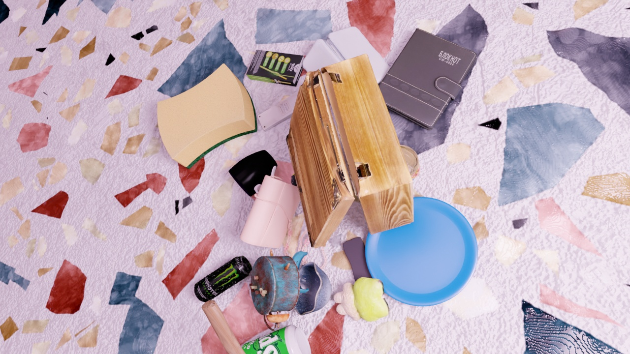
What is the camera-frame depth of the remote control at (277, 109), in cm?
117.0
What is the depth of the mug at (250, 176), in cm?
108.6
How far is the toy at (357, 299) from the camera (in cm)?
92.1
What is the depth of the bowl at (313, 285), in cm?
95.0
